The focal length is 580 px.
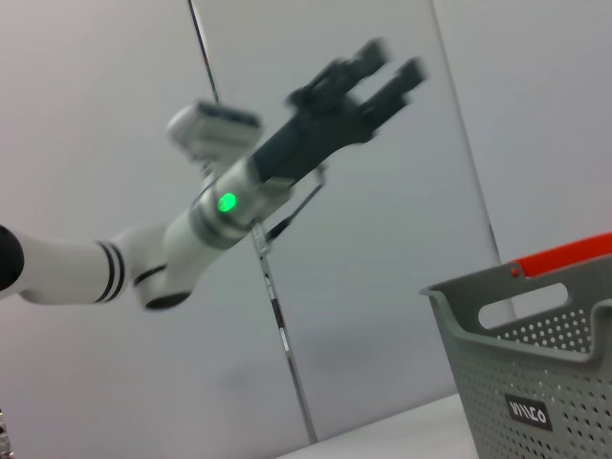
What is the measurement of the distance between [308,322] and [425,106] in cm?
37.9

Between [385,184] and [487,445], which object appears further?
[385,184]

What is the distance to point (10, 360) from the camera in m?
0.785

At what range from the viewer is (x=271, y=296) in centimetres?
85.2

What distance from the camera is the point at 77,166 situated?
811mm

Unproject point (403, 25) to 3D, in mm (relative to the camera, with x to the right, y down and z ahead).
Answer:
(141, -319, 901)

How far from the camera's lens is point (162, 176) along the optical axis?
831 mm

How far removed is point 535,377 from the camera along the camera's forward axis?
42.6 centimetres

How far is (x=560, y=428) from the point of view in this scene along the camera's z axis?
41.5 cm

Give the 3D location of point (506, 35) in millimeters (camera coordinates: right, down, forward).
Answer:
(260, -262, 782)

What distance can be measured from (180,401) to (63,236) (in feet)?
0.921

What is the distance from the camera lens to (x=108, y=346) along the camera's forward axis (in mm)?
809

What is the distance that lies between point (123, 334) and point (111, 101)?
327 mm

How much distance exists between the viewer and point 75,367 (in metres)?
0.800

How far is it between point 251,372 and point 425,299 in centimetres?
28.5

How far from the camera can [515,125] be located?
2.640 feet

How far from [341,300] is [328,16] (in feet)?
1.412

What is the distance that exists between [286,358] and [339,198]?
0.251 metres

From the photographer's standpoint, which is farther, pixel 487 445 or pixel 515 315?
pixel 515 315

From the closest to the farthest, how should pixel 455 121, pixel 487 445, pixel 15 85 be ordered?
pixel 487 445, pixel 15 85, pixel 455 121

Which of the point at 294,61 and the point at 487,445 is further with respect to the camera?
the point at 294,61

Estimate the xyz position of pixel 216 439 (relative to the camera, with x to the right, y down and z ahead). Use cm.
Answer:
(-13.6, 29.6, 83.1)

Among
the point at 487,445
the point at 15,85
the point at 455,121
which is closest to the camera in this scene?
the point at 487,445
